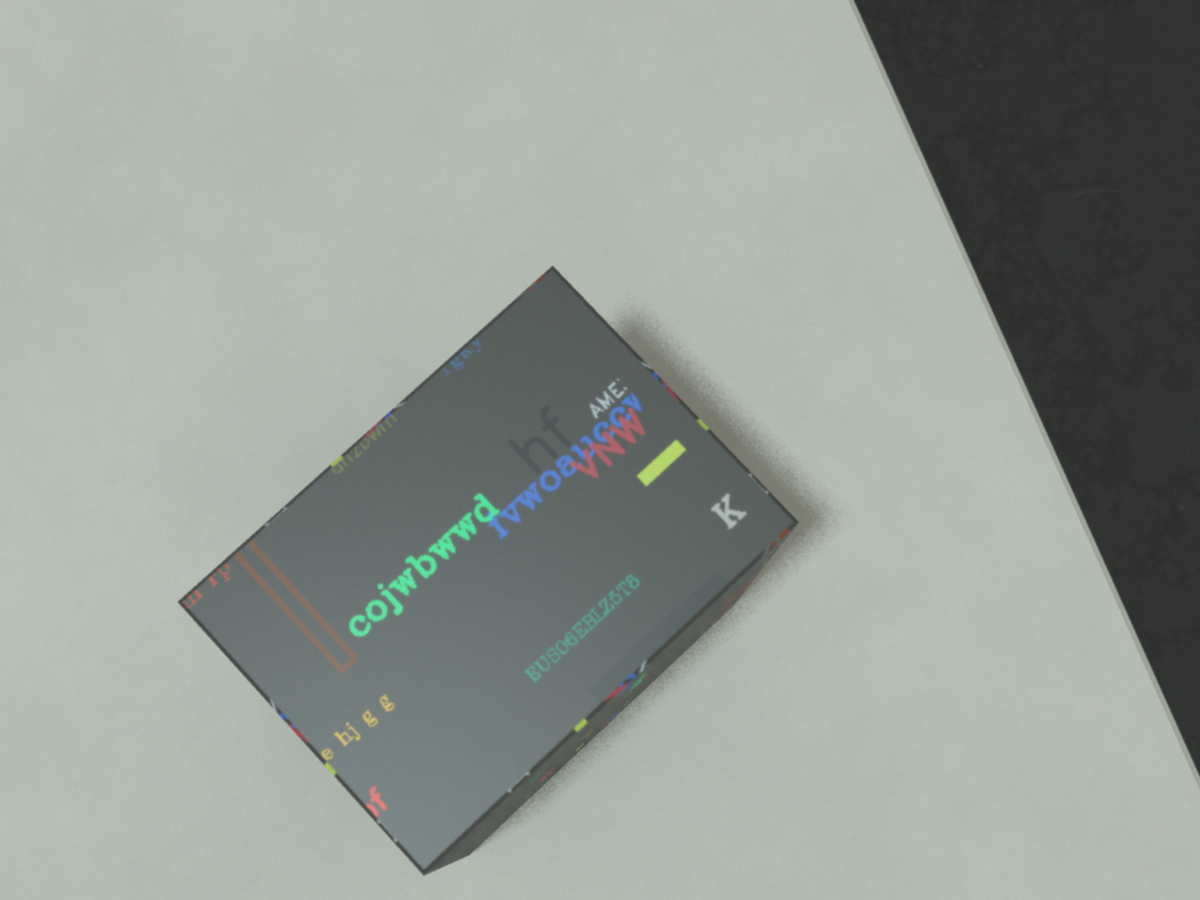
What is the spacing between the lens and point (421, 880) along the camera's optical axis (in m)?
0.497

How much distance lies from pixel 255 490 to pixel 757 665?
0.139 m

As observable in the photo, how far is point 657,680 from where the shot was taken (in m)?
0.507

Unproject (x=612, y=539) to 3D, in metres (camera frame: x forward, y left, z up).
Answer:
(0.357, -0.002, -0.016)

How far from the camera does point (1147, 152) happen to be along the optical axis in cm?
128.0

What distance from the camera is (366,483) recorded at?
35.8 centimetres

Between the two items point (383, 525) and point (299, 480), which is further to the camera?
point (299, 480)

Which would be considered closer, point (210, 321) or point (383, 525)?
point (383, 525)

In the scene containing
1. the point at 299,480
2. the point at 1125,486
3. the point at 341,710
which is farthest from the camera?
the point at 1125,486

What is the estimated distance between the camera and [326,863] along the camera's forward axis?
497 millimetres

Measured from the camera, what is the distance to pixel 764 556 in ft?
1.194

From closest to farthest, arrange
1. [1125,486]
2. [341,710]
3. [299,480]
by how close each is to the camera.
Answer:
[341,710]
[299,480]
[1125,486]

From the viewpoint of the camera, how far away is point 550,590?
1.166 feet

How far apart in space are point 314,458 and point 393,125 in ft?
0.307

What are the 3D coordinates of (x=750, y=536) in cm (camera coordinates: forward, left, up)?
(35.8, -2.7, -1.6)

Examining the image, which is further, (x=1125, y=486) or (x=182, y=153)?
(x=1125, y=486)

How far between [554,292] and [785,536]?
0.062 metres

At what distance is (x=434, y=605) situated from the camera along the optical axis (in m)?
0.355

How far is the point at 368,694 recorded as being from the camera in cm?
35.2

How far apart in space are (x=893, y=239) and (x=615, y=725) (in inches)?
5.90

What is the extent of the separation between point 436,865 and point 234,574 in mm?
64

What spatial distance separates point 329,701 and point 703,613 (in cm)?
6.9

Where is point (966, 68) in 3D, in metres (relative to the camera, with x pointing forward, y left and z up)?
(1.288, -0.240, 0.250)
